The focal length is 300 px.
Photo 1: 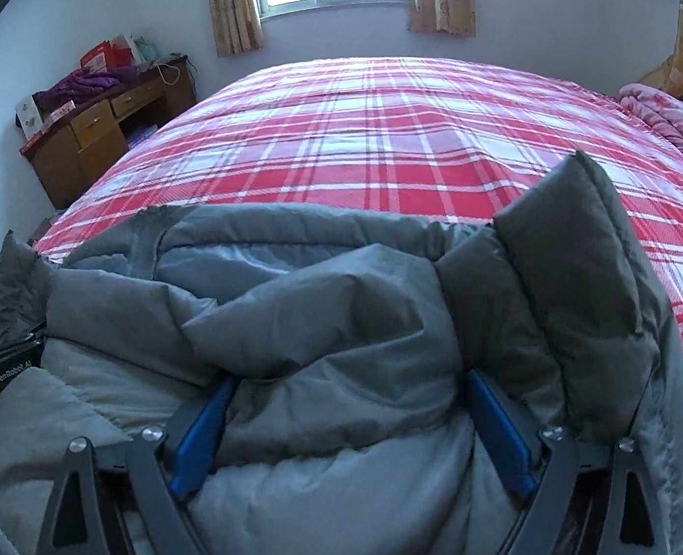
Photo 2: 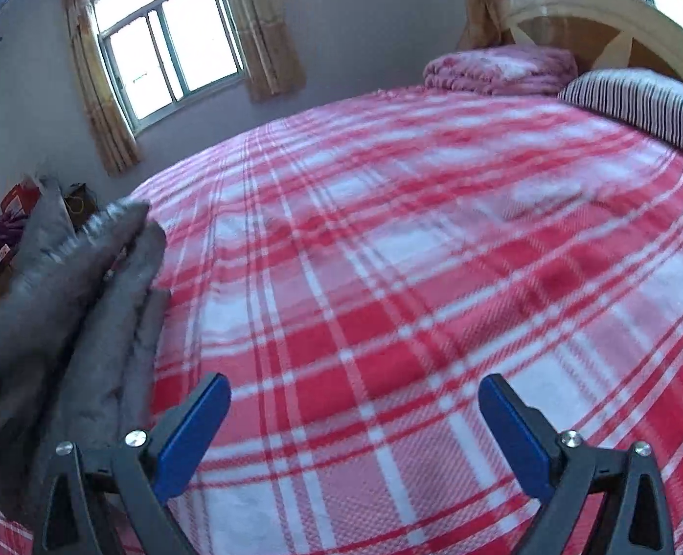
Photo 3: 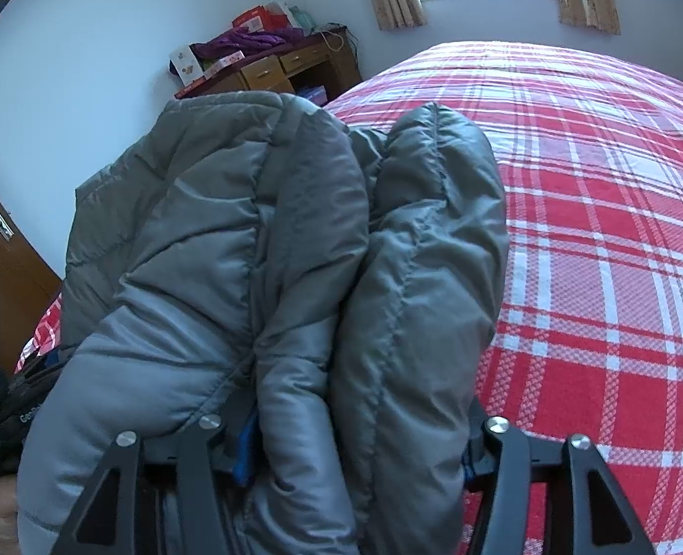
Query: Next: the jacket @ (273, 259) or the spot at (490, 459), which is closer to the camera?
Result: the spot at (490, 459)
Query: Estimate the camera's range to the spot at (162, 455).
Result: 6.2 cm
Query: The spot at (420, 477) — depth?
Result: 6.2 cm
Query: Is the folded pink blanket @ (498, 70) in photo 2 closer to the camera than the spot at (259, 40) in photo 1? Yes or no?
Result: yes
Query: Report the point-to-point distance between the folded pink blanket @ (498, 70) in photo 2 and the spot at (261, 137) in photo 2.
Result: 83.6 cm
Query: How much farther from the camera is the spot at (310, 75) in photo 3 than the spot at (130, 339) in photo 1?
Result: 159.2 cm
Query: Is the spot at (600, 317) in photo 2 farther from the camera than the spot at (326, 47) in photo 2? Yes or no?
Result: no
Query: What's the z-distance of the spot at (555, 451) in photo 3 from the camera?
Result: 5.9 cm
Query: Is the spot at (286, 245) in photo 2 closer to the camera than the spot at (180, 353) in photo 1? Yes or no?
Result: no
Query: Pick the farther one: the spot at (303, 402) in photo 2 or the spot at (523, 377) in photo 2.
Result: the spot at (303, 402) in photo 2
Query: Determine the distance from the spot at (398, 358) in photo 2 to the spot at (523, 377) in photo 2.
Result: 7.5 cm
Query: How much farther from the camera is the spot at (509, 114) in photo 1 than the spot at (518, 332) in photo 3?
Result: 23.8 cm
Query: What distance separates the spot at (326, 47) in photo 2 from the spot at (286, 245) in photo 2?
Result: 209.6 cm
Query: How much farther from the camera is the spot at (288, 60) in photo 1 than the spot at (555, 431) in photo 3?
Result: 147.9 cm
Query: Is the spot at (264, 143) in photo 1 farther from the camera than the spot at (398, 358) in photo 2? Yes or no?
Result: yes
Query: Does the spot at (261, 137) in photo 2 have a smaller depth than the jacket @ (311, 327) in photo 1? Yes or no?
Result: no
